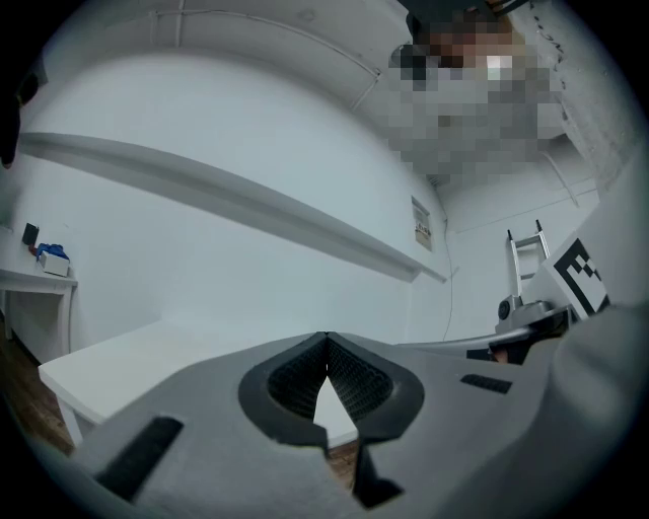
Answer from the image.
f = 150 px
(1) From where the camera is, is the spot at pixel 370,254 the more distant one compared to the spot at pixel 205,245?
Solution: yes
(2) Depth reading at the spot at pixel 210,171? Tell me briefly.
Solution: Estimated at 56.9 cm.
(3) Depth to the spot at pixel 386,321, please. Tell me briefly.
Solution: Approximately 112.4 cm.
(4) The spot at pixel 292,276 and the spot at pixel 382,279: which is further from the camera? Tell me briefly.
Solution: That's the spot at pixel 382,279.
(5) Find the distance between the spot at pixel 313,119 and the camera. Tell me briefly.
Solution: Looks like 95.8 cm.
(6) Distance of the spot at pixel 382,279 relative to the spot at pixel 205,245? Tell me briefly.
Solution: Close to 119.7 cm.
